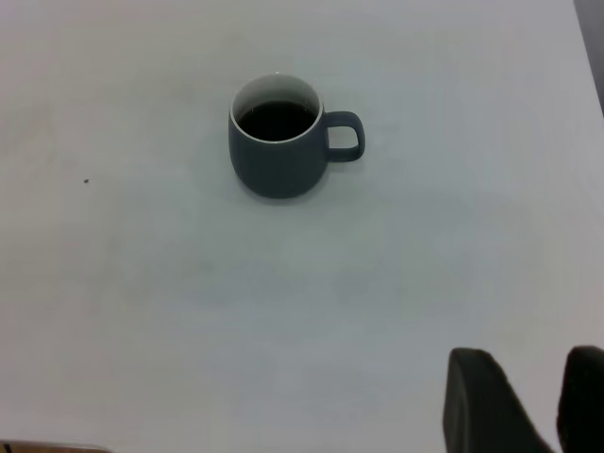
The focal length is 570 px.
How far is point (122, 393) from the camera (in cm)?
47.2
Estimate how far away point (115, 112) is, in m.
0.620
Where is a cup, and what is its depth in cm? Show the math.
Pixel: (276, 108)
Edges: (255, 79), (318, 179)
Size in pixels = √((318 − 255)² + (179 − 79)²) = 118 px
Actual size ≈ 11.1 cm
Depth = focal length × actual size / size in pixels = 570 × 11.1 / 118 = 53.6 cm
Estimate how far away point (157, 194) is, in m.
0.570
